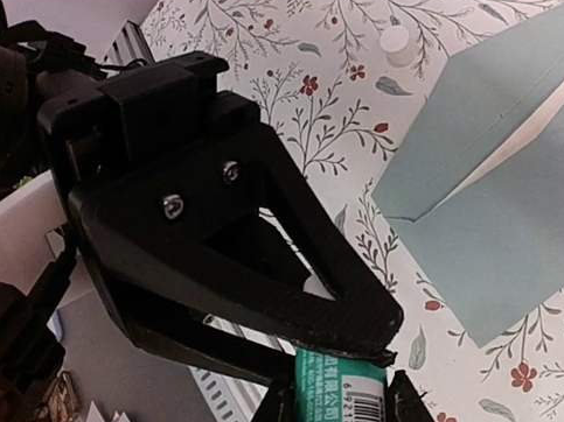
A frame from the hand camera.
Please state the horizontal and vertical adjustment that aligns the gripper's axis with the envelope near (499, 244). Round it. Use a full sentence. Aligning the claw with the envelope near (499, 244) in the gripper's own frame takes 0.10 meters to the right and 0.05 meters down.
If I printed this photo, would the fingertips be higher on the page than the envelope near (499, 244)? No.
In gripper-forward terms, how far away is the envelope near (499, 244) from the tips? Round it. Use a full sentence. The approach-axis offset between the TCP and the envelope near (499, 244) is 0.13 meters.
